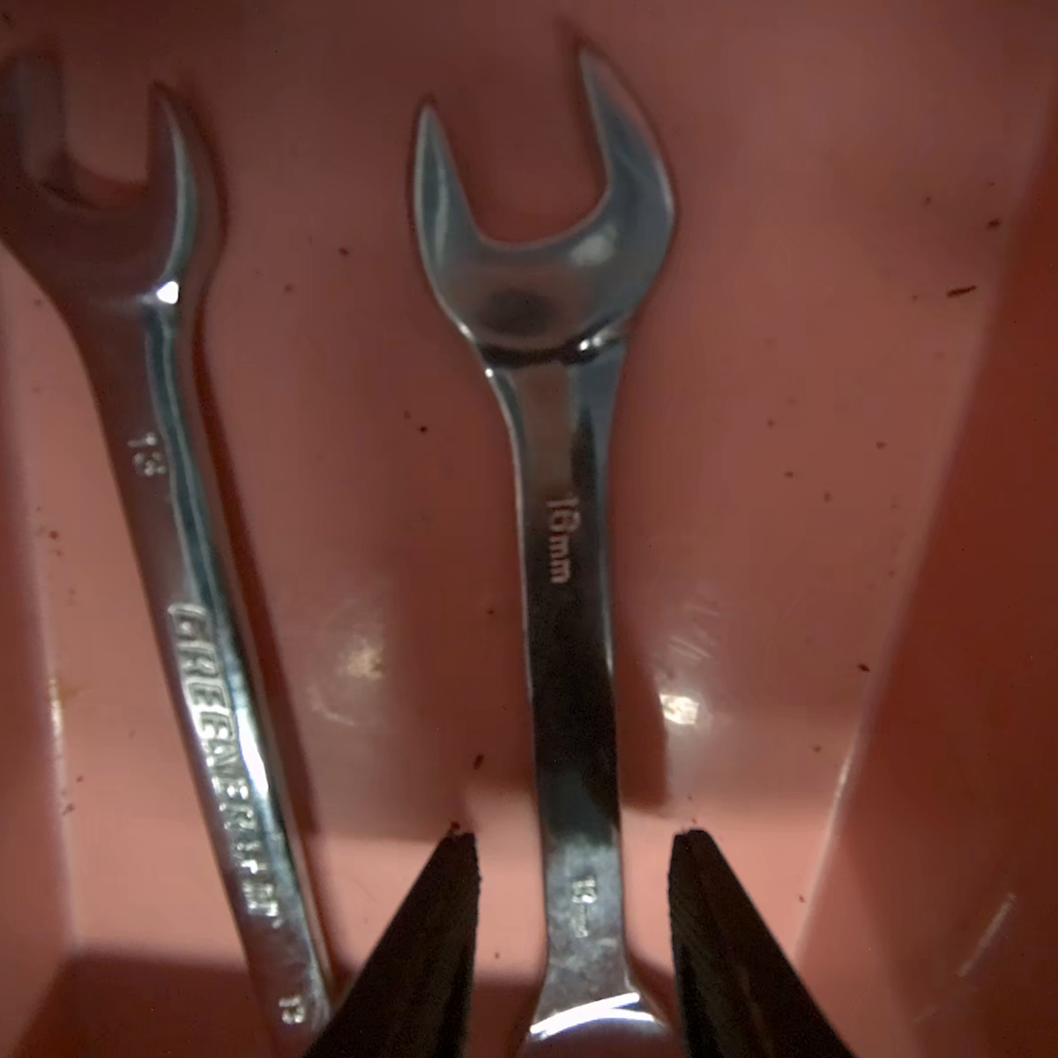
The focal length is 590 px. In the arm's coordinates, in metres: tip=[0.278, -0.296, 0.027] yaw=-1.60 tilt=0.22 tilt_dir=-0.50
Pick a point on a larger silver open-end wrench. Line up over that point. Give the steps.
Larger silver open-end wrench: at (124, 262)
Spot straight below the gripper: (572, 835)
Offset right in the picture: about -0.054 m
Offset up in the picture: about 0.083 m
Picture right, in the arm's axes = (cos(yaw), sin(yaw)) = (cos(-1.60), sin(-1.60)) = (-0.029, -1.000)
Picture up, in the arm's axes = (-sin(yaw), cos(yaw)) = (1.000, -0.029)
Move = offset right * picture right + offset up * picture up = -0.054 * (-0.029, -1.000) + 0.083 * (1.000, -0.029) = (0.085, 0.052) m
Target = tip + move = (0.278, -0.296) + (0.085, 0.052) = (0.363, -0.244) m
Distance to move = sqrt(0.085^2 + 0.052^2) = 0.100 m
Lined up to begin with (within 0.02 m)? 0.100 >= 0.02, so no
